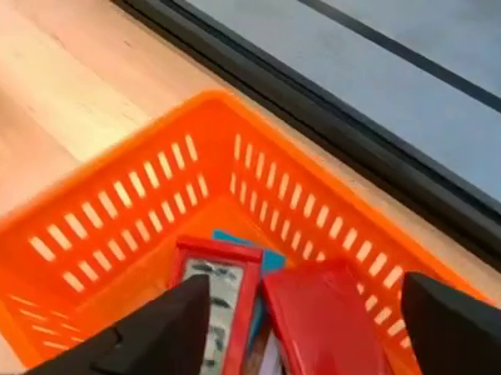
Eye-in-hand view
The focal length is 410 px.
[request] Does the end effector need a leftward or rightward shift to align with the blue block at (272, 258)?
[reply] left
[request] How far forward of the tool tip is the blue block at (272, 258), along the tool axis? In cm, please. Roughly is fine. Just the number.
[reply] 6
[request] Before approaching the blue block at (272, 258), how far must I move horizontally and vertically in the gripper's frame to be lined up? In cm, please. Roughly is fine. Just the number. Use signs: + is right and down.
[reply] -1, 2
